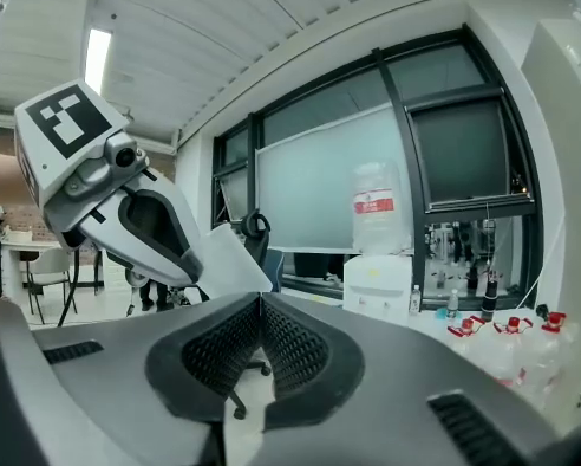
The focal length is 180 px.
| depth at pixel [169, 227] | 14 cm |
| the dispenser distance to camera | 75 cm |
| pixel [224, 62] z-depth | 138 cm |
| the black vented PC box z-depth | not found |
